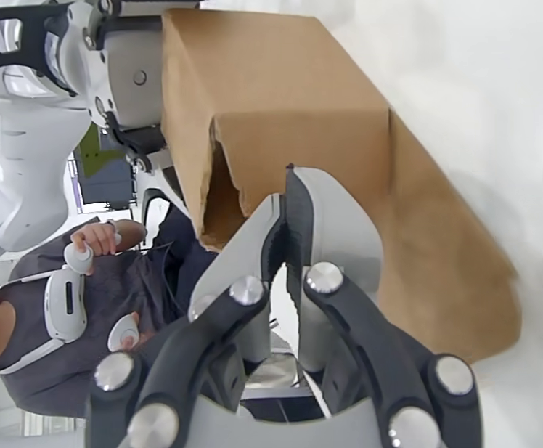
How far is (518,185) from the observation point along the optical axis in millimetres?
96

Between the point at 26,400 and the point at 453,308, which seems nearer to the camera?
the point at 453,308

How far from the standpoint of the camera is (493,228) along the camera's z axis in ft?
0.353

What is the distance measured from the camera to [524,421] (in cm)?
11.0

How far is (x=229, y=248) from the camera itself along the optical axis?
104 mm

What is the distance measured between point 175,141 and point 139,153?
44mm

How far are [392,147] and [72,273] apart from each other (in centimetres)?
85.3

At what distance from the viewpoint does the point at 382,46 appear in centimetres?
13.5

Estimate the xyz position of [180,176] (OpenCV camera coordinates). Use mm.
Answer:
(-47, -24, 174)

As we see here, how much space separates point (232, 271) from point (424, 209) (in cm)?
8.0

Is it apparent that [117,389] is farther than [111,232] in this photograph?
No

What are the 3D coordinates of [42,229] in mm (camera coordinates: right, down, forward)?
(-319, 7, 494)

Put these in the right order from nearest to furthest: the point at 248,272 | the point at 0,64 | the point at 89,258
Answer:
the point at 248,272, the point at 0,64, the point at 89,258

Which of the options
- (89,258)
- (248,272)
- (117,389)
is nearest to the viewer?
(117,389)

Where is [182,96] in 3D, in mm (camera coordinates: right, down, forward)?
(-40, -55, 148)

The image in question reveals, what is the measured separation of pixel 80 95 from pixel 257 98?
0.159 meters

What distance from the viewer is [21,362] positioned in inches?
30.16

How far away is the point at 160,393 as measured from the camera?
66mm

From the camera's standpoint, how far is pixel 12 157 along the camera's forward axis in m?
0.360

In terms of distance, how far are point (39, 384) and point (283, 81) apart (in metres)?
0.909

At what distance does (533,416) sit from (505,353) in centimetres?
2.1

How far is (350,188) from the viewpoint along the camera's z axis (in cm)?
14.4

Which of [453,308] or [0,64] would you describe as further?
[0,64]
